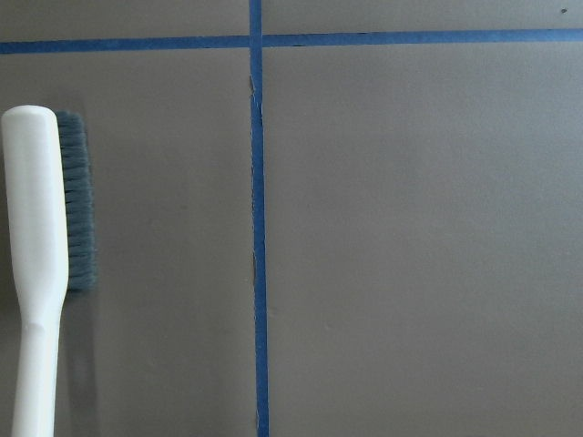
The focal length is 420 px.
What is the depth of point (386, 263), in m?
0.357
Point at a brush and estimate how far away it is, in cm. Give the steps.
Pixel: (49, 193)
Edges: (45, 108), (55, 394)
Span in the image = √((55 - 45)² + (394 - 108)²) = 286 px
Physical span ≈ 20.6 cm
Depth = focal length × physical span / span in the image = 420 × 20.6 / 286 = 30.3 cm
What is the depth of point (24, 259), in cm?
29.9
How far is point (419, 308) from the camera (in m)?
0.357
